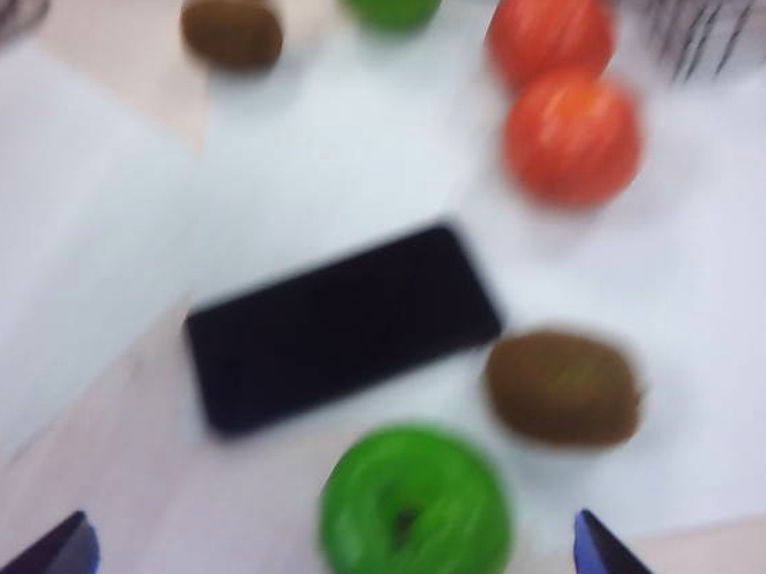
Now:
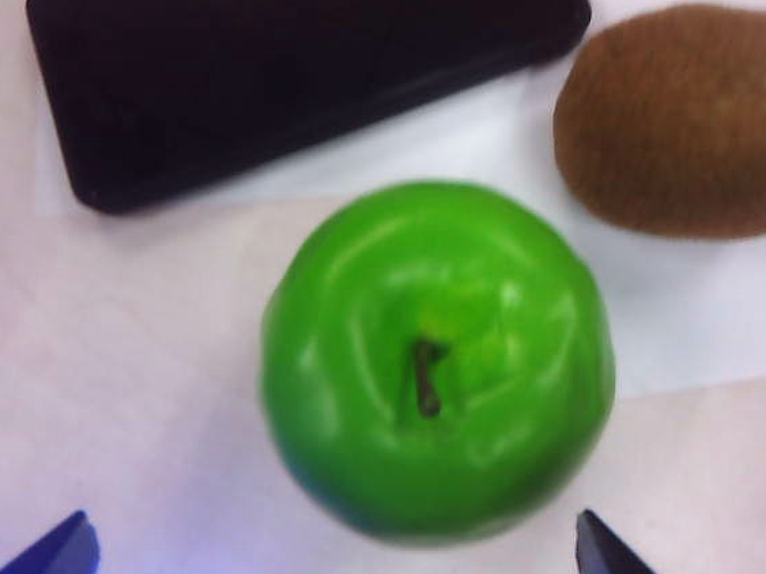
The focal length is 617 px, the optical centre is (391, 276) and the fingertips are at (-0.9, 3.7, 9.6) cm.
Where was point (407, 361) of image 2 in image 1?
[394, 520]
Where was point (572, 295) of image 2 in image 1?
[479, 488]
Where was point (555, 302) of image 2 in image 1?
[469, 492]
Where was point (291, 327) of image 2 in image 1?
[336, 502]
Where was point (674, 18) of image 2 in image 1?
[534, 339]
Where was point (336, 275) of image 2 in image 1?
[358, 475]
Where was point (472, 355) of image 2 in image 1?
[427, 518]
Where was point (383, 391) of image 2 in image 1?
[382, 535]
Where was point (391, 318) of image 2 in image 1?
[387, 496]
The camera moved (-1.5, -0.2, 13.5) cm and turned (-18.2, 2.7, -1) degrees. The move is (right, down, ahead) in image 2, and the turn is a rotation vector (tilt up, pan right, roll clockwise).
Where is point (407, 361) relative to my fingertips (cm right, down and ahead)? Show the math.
Same point in image 1: (394, 520)
Lens distortion: small
Corrected for the turn = (394, 520) rotated by (18.2, -2.7, 1) degrees = (363, 312)
Disparity in y = 312 − 361 = -49 px
Pixels from centre = 312 − 276 = 36 px
Depth = (focal length × move down − pixels from centre × move ahead) / disparity = (617 × (-0.2) − 36 × 13.5) / (-49) = (-123.4 − 486) / (-49) = -609.4 / (-49) = 12.4 cm
Right of the camera = (x − centre x) × depth / focal length = (407 − 391) × 12.4 / 617 = 0.3 cm
Down from the camera = (y − centre y) × depth / focal length = (361 − 276) × 12.4 / 617 = 1.7 cm
From the fingertips = (right, down, depth) − fingertips = (0.3, 1.7, 12.4) − (-0.9, 3.7, 9.6) = (1.2, -2.0, 2.8) cm
Between the fingers? no
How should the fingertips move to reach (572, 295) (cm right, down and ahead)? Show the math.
Same point in image 1: (479, 488)
Lens distortion: small
Corrected for the turn = (479, 488) rotated by (18.2, -2.7, 1) degrees = (443, 285)
Disparity in x = 443 − 572 = -129 px
Pixels from centre = 443 − 391 = 52 px
Depth = (focal length × move right − pixels from centre × move ahead) / disparity = (617 × (-1.5) − 52 × 13.5) / (-129) = (-925.5 − 702) / (-129) = -1627.5 / (-129) = 12.6 cm
Right of the camera = (x − centre x) × depth / focal length = (572 − 391) × 12.6 / 617 = 3.7 cm
Down from the camera = (y − centre y) × depth / focal length = (295 − 276) × 12.6 / 617 = 0.4 cm
From the fingertips = (right, down, depth) − fingertips = (3.7, 0.4, 12.6) − (-0.9, 3.7, 9.6) = (4.6, -3.3, 3.0) cm
Between the fingers? no
